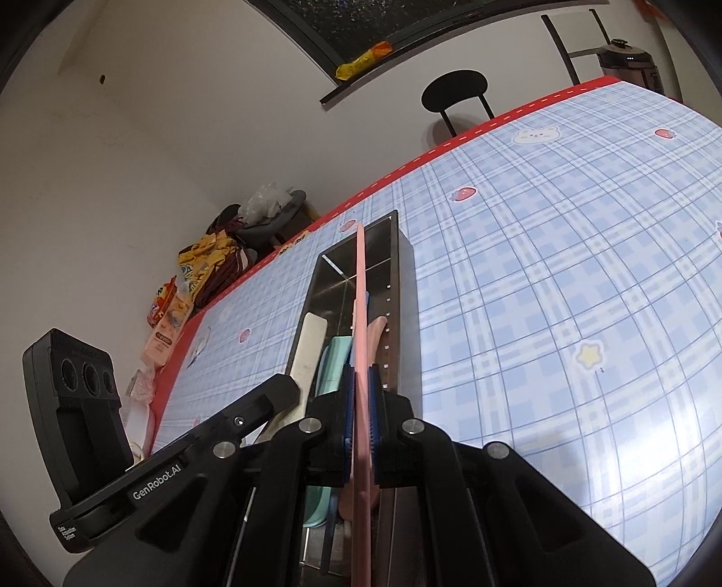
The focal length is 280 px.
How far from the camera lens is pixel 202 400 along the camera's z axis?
36.5 centimetres

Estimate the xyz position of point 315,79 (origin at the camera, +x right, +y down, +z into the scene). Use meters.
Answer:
(-0.173, -0.870, 0.828)

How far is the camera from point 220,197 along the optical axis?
1209mm

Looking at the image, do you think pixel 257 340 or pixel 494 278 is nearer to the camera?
pixel 494 278

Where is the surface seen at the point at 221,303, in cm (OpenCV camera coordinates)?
(-33.1, 0.7, 61.1)

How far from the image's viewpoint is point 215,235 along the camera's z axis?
996 mm

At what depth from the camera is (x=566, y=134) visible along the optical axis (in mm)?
204

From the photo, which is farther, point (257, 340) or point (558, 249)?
point (257, 340)

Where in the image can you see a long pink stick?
[361,294]

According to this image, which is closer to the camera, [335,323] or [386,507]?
[386,507]

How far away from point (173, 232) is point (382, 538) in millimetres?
1295

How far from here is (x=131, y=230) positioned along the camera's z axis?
2.678 ft

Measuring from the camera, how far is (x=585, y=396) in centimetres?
9.6

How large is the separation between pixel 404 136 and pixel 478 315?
41.76 inches

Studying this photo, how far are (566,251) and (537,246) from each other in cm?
2.4

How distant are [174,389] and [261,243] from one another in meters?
0.658

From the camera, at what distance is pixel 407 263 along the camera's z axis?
219 millimetres

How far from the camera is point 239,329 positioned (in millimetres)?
425
